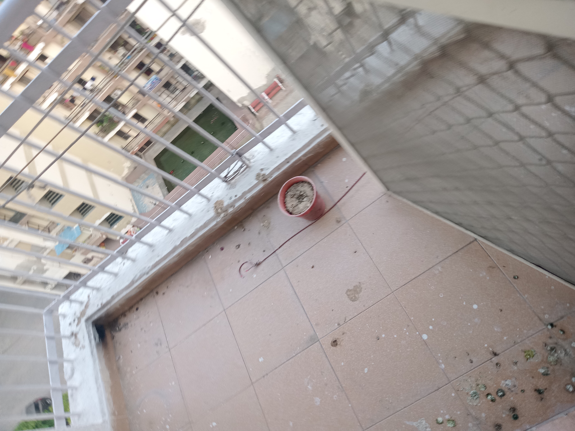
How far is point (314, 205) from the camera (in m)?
1.63
